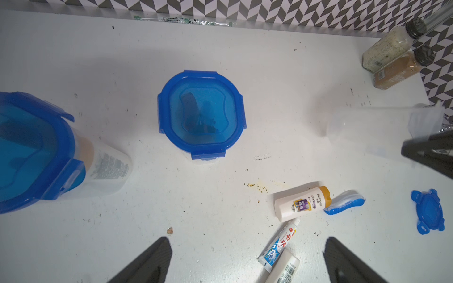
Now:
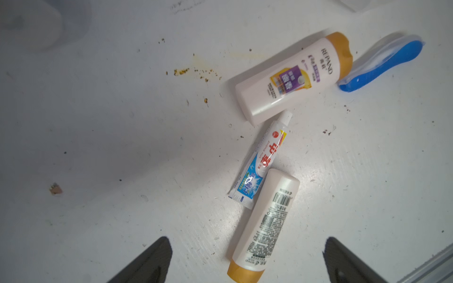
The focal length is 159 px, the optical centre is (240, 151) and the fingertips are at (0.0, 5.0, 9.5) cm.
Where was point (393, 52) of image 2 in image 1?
[351, 200]
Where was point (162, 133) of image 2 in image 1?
[233, 213]
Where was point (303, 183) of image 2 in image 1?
[300, 263]
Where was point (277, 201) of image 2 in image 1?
[287, 271]
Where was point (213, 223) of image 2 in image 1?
[244, 277]
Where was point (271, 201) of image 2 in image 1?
[283, 270]
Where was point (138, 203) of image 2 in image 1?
[207, 251]
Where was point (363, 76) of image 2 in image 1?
[336, 209]
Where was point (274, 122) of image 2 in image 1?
[290, 222]
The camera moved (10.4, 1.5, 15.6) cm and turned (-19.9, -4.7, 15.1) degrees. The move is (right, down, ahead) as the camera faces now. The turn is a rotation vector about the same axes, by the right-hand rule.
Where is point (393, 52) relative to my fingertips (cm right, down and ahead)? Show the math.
In image 1: (351, 200)
Lens distortion: small, but non-square pixels can throw off triangulation
Estimated depth ≈ 17.9 cm
Right of the camera ≈ 17.2 cm
Down from the camera ≈ -10.6 cm
Offset = (right, down, depth) − fingertips = (17.2, -10.6, 17.9) − (0.0, 5.0, 9.5) = (17.2, -15.6, 8.4) cm
Would the fingertips close on that exact spot? no
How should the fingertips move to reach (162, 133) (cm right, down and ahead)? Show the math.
In image 1: (233, 213)
Lens distortion: small
With the camera's turn undone = (233, 213) rotated by (19.9, 4.7, -15.1) degrees = (254, 154)
Disparity in x = 254 − 162 = 92 px
Pixels from centre = 254 − 240 = 14 px
Depth = (focal length × move right − pixels from centre × move ahead) / disparity = (159 × 10.4 − 14 × 15.6) / 92 = (1653.6 − 218.4) / 92 = 1435.2 / 92 = 15.6 cm
Right of the camera = (x − centre x) × depth / focal length = (162 − 240) × 15.6 / 159 = -7.7 cm
Down from the camera = (y − centre y) × depth / focal length = (133 − 151) × 15.6 / 159 = -1.8 cm
Offset = (right, down, depth) − fingertips = (-7.7, -1.8, 15.6) − (0.0, 5.0, 9.5) = (-7.7, -6.8, 6.1) cm
Would the fingertips close on that exact spot? no
